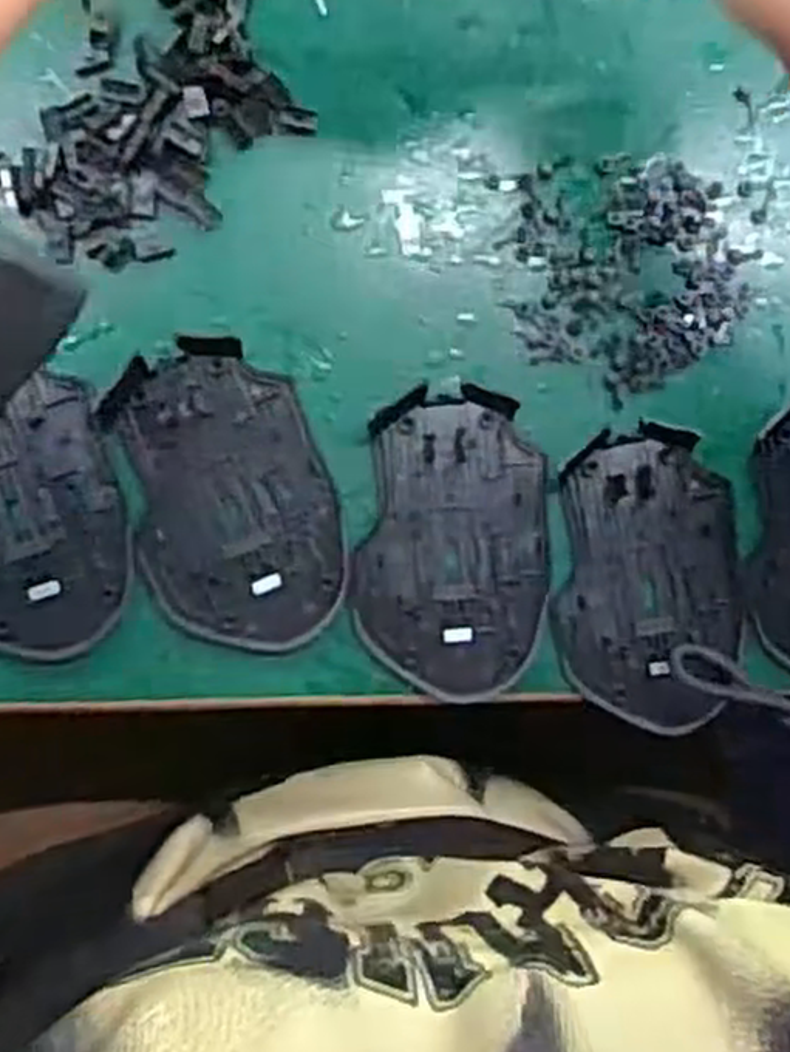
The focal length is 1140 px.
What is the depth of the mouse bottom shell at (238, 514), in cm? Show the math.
Edges: (188, 336), (271, 654)
Physical span: about 12.2 cm
Apparent span = sqrt((271 - 188)^2 + (654 - 336)^2) = 329 px
Distance = focal length * physical span / apparent span = 1140 * 12.2 / 329 = 42.3 cm
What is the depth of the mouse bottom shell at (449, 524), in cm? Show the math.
Edges: (461, 384), (461, 703)
Physical span: about 12.0 cm
Apparent span = 703 - 384 = 319 px
Distance = focal length * physical span / apparent span = 1140 * 12.0 / 319 = 42.9 cm
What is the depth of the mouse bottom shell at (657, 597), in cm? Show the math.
Edges: (651, 422), (651, 734)
Physical span: about 12.1 cm
Apparent span = 734 - 422 = 312 px
Distance = focal length * physical span / apparent span = 1140 * 12.1 / 312 = 44.2 cm
